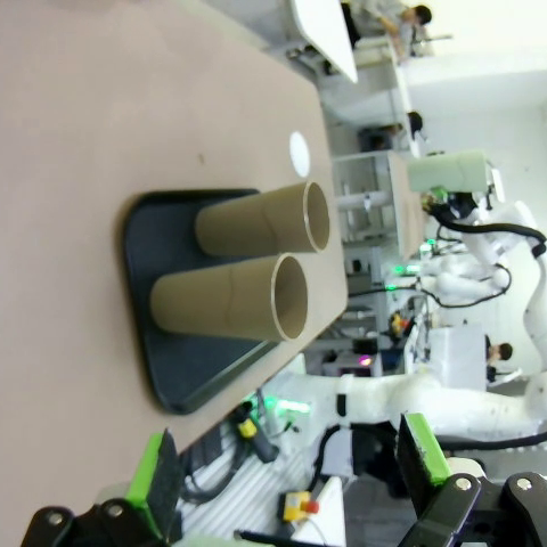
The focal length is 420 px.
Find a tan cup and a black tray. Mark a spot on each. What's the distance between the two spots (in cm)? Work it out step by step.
Tan cup: at (252, 299), depth ~ 37.1 cm
Black tray: at (192, 367), depth ~ 50.7 cm
Offset across the image ~ 12.1 cm
Depth offset = 50.7 - 37.1 = 13.6 cm
Distance = sqrt(offset across the image**2 + depth offset**2) = sqrt(12.1**2 + 13.6**2) = 18.2 cm
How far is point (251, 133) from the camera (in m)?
0.681
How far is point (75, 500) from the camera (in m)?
0.331
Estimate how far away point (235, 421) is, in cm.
83.8
